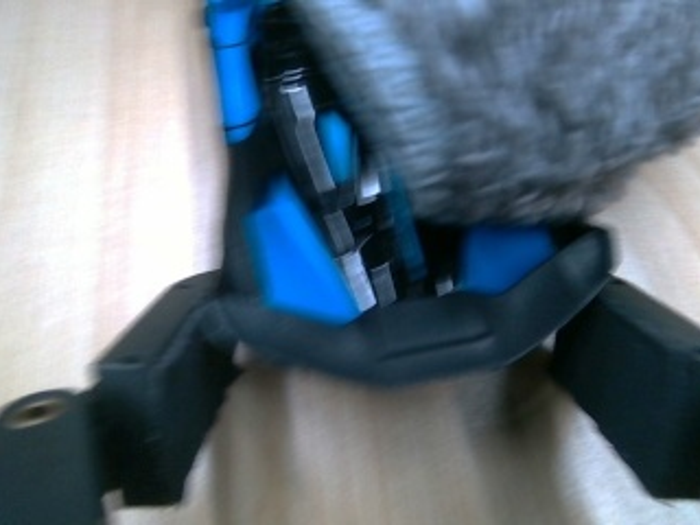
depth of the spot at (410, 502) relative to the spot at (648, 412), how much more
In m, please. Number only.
0.026
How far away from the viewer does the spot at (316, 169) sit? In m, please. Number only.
0.077
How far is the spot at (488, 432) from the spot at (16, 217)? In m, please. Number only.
0.124
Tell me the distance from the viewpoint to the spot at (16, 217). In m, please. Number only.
0.120
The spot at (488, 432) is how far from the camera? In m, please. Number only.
0.097
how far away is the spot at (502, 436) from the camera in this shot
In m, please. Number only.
0.096
